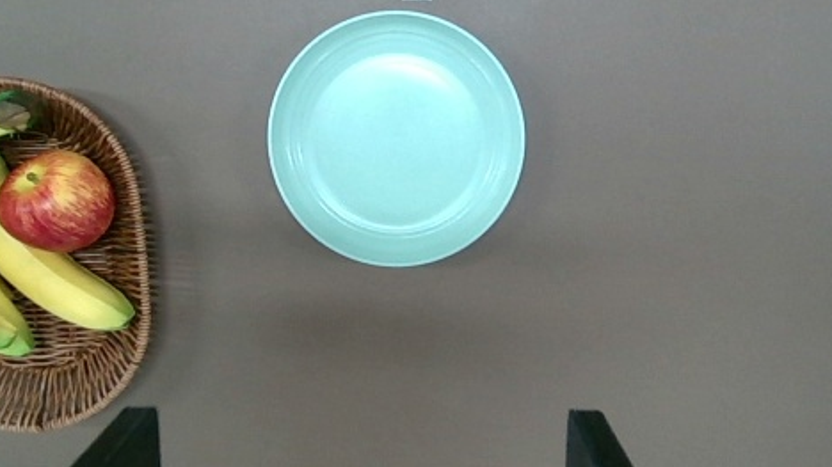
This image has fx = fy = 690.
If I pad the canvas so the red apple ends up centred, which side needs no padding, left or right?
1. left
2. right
2
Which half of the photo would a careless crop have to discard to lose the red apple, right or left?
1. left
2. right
1
